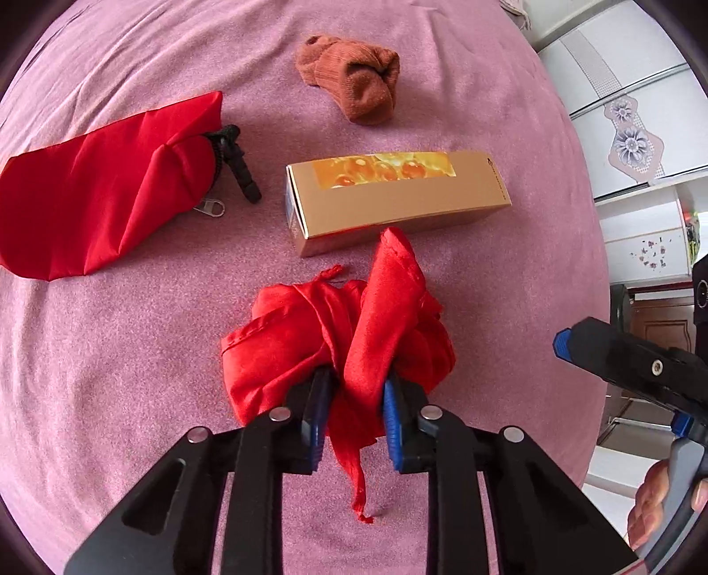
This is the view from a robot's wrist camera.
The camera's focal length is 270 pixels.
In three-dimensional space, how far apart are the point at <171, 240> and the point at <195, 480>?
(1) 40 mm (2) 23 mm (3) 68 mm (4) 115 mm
(4)
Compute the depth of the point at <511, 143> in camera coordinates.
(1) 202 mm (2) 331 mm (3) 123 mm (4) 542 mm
(1)
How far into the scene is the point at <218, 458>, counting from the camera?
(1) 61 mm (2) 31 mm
(1)
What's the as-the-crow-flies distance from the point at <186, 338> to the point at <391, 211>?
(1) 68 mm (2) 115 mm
(2)
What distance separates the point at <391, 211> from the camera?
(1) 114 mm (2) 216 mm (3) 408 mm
(1)
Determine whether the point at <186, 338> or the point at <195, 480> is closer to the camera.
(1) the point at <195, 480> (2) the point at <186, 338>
(1)
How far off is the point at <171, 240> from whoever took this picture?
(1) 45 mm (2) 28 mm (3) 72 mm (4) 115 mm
(4)
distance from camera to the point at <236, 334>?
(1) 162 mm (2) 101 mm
(2)
